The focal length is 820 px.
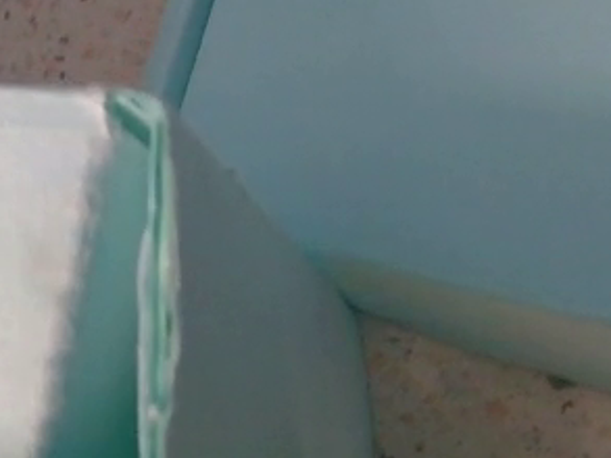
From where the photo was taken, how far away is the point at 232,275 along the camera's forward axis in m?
0.074

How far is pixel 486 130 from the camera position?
0.356 feet

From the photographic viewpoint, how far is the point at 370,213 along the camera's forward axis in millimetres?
109

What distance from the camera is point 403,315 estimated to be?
13.7 cm

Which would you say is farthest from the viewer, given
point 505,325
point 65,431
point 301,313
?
point 505,325

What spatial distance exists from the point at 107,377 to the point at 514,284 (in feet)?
0.202

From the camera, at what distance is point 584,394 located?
139 mm

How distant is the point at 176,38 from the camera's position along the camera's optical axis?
0.121 m

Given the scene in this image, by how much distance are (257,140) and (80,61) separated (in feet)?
0.241

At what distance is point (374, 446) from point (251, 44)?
7.0 centimetres

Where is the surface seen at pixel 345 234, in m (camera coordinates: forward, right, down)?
(0.109, 0.005, 0.001)

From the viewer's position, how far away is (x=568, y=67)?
0.355 ft

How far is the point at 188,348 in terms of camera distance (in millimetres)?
64

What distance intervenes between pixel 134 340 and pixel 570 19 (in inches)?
3.02

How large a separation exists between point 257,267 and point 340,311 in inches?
2.00

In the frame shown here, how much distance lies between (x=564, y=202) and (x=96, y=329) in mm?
68

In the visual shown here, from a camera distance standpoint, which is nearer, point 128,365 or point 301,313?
point 128,365

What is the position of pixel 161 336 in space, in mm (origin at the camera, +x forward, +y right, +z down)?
(61, -11, 8)

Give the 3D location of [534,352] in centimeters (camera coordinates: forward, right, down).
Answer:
(13.5, 3.5, 1.9)

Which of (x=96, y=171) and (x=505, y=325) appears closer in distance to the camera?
(x=96, y=171)

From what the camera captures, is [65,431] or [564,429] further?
[564,429]

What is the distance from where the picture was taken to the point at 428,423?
142mm

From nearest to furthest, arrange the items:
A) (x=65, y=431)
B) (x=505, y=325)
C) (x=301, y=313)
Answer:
1. (x=65, y=431)
2. (x=301, y=313)
3. (x=505, y=325)
